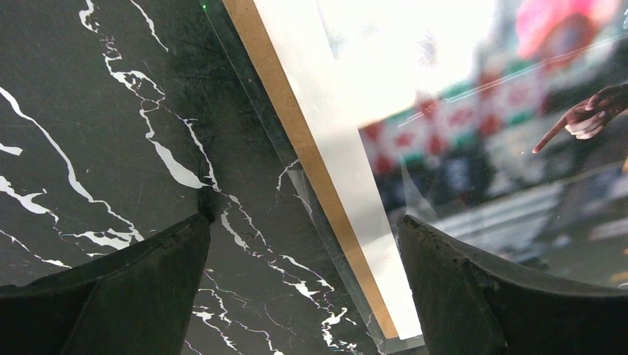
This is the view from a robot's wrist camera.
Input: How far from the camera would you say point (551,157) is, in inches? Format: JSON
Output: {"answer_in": 5.3}
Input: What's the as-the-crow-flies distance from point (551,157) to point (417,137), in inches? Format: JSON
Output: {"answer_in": 2.4}
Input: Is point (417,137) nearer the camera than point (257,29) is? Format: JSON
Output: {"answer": false}
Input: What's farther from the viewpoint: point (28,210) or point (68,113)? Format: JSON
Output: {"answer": "point (28,210)"}
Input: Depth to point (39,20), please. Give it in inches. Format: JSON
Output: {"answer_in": 3.8}
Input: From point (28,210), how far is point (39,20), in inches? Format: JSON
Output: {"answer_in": 3.4}
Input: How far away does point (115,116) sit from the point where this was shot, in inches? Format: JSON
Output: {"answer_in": 4.6}
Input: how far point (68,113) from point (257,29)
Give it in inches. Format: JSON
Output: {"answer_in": 3.0}
